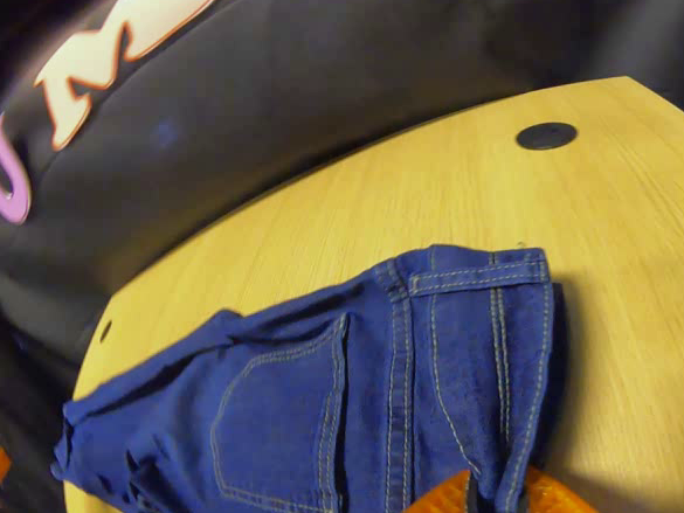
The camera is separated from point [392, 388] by 16.1 cm.
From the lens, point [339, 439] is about 16.0 cm away.
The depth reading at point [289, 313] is 22.9 cm.
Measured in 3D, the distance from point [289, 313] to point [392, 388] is 9.2 cm.
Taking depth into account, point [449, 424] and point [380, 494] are 4.9 cm apart.
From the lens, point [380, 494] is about 13.0 cm away.
